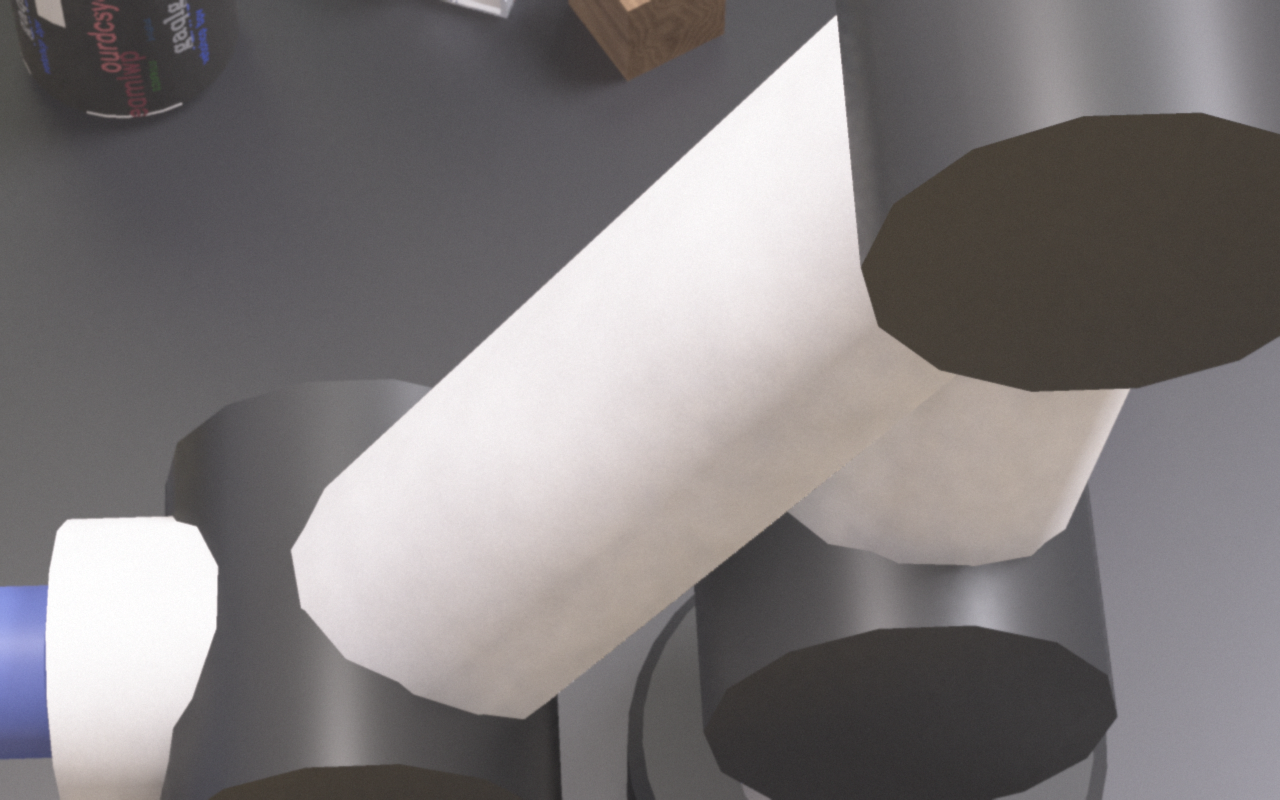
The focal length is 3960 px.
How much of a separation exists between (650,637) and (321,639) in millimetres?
184

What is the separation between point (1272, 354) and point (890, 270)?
402mm

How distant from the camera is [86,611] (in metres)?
0.925

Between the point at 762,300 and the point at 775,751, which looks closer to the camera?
the point at 762,300

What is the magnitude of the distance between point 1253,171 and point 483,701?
0.845 feet

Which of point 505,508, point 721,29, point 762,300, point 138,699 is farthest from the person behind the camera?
point 721,29

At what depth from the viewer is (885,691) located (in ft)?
2.921

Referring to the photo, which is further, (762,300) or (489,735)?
(489,735)

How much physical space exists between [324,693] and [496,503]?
72mm

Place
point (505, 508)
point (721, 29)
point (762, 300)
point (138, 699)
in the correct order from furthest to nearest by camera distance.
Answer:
point (721, 29), point (138, 699), point (505, 508), point (762, 300)

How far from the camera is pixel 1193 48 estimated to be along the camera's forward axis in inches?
28.12

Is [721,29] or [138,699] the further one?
[721,29]

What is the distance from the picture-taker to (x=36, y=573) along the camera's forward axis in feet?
3.557

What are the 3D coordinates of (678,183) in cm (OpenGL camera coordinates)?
(0.8, 4.5, -82.0)

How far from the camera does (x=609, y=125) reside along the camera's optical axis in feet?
3.822

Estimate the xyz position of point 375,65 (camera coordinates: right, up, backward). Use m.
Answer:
(-0.079, 0.099, -1.176)

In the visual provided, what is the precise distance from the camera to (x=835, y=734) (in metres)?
0.907

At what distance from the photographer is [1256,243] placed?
743mm

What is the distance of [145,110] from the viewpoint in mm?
1156

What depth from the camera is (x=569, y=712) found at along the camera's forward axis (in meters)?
1.062

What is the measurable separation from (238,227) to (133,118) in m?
0.051

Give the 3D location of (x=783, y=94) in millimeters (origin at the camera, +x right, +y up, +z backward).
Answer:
(29, 61, -792)

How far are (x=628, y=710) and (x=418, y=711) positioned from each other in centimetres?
17.0
